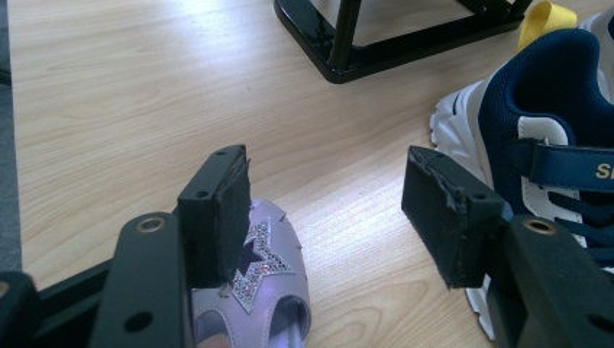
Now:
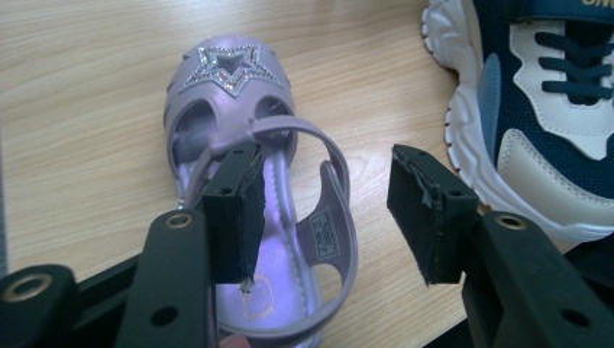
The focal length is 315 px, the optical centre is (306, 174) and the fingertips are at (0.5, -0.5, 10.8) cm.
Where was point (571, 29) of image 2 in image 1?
[585, 194]
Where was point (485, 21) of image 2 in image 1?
[494, 163]
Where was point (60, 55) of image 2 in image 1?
[80, 214]
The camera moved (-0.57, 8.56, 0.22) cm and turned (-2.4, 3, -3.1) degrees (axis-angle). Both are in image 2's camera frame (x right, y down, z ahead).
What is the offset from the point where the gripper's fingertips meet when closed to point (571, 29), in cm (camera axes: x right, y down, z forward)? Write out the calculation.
Match in image 1: (585, 194)
Lens distortion: small
Corrected for the turn = (585, 194) rotated by (2.4, -3, 3.1) degrees = (555, 194)
Disparity in y = 194 - 29 = 165 px
Pixels from centre = 194 - 174 = 20 px
Depth = (focal length * move down - pixels from centre * move ahead) / disparity = (315 * 8.56 - 20 * 0.22) / 165 = (2696.4 - 4.4) / 165 = 2692 / 165 = 16.3 cm
Right of the camera = (x - centre x) * depth / focal length = (571 - 306) * 16.3 / 315 = 13.7 cm
Down from the camera = (y - centre y) * depth / focal length = (29 - 174) * 16.3 / 315 = -7.5 cm
Offset = (right, down, depth) - fingertips = (13.7, -7.5, 16.3) - (0.5, -0.5, 10.8) = (13.2, -7.0, 5.5) cm
If I closed now, would that point be between the fingertips? no
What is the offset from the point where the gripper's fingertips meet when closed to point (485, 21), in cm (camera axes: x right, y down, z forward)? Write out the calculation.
Match in image 1: (494, 163)
Lens distortion: small
Corrected for the turn = (494, 163) rotated by (2.4, -3, 3.1) degrees = (473, 160)
Disparity in y = 160 - 21 = 139 px
Pixels from centre = 160 - 174 = -14 px
Depth = (focal length * move down - pixels from centre * move ahead) / disparity = (315 * 8.56 - (-14) * 0.22) / 139 = (2696.4 - (-3.08)) / 139 = 2699.48 / 139 = 19.4 cm
Right of the camera = (x - centre x) * depth / focal length = (485 - 306) * 19.4 / 315 = 11.0 cm
Down from the camera = (y - centre y) * depth / focal length = (21 - 174) * 19.4 / 315 = -9.4 cm
Offset = (right, down, depth) - fingertips = (11.0, -9.4, 19.4) - (0.5, -0.5, 10.8) = (10.5, -8.9, 8.6) cm
If I closed now, would that point be between the fingertips? no
